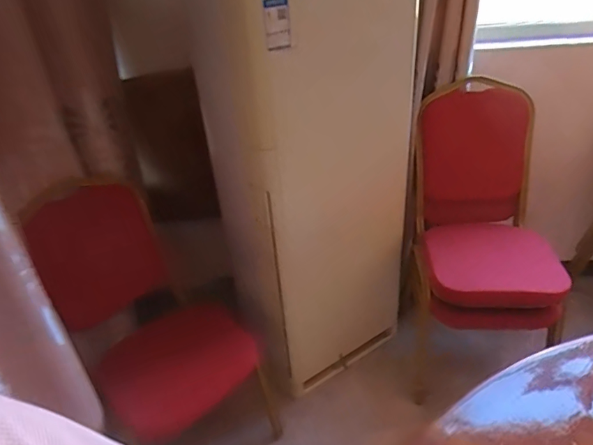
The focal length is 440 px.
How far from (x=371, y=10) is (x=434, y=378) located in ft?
4.411

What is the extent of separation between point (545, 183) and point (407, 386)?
1154 millimetres

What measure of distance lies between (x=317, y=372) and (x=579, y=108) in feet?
5.082

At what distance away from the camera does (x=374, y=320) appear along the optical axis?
1.910 meters

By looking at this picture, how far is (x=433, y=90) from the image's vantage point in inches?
61.33

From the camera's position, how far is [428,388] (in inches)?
65.92

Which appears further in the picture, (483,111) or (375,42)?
(483,111)

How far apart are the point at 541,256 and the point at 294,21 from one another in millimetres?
1063

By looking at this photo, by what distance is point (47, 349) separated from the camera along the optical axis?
1.049 meters

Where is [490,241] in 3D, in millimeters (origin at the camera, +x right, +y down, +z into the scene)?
(702, 69, 1587)

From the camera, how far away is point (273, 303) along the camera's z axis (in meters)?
2.141

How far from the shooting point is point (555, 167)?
6.551 feet

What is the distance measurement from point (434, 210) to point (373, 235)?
10.48 inches

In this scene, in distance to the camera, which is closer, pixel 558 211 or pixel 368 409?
pixel 368 409

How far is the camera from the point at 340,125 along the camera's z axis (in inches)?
53.74

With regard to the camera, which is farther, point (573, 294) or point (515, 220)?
point (573, 294)

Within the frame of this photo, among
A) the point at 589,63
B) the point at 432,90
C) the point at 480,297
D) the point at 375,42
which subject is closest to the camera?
the point at 375,42

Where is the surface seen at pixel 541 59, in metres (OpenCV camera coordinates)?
(0.947, -0.629, 1.698)

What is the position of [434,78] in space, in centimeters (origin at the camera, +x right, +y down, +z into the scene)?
(48.0, -50.2, 153.1)

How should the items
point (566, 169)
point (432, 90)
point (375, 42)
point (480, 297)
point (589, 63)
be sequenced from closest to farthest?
1. point (375, 42)
2. point (480, 297)
3. point (432, 90)
4. point (589, 63)
5. point (566, 169)

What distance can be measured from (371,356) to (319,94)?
1.148m

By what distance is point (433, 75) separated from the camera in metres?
1.520

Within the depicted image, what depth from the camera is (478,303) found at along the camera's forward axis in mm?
1417
